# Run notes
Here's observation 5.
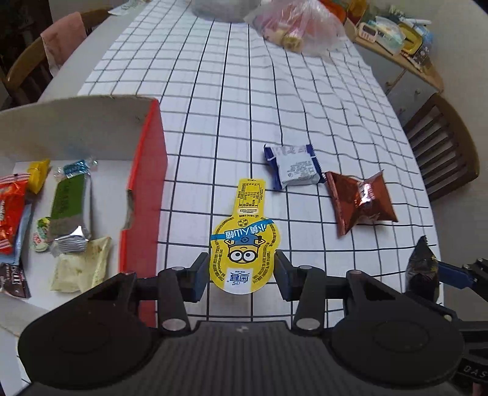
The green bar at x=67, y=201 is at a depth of 19 cm.
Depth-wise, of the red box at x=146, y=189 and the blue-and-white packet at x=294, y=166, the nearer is the red box.
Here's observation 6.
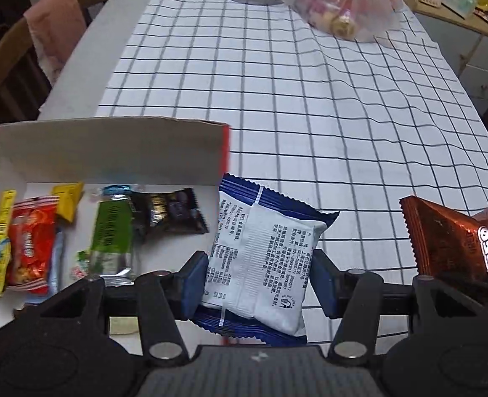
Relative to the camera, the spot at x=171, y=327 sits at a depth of 7 cm.
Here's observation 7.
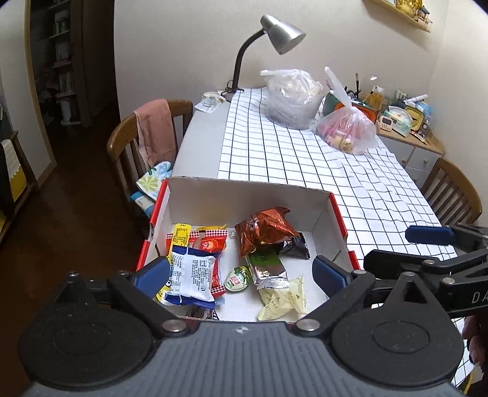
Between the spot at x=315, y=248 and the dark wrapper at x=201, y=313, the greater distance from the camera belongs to the spot at x=315, y=248.
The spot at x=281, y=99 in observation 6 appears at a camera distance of 44 cm.
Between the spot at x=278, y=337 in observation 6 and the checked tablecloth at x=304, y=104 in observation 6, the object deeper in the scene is the checked tablecloth at x=304, y=104 in observation 6.
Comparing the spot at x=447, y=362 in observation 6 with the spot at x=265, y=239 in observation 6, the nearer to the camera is the spot at x=447, y=362 in observation 6.
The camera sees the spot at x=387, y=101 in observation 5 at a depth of 45 cm.
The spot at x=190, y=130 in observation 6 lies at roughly 28 cm from the camera.
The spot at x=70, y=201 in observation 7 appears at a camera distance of 132 cm.
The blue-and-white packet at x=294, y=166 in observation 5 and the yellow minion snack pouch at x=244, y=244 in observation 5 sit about 16 cm from each other.
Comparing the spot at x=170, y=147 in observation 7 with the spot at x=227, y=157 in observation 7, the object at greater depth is the spot at x=170, y=147 in observation 7.
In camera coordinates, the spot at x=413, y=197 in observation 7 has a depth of 58 cm.
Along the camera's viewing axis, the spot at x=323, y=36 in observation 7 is 84 cm out.
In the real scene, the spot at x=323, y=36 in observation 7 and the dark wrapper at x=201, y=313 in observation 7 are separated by 119 cm, point to point.
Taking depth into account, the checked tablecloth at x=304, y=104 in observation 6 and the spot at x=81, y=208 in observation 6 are 34 cm apart.
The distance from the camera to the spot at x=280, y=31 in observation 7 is 64 cm.
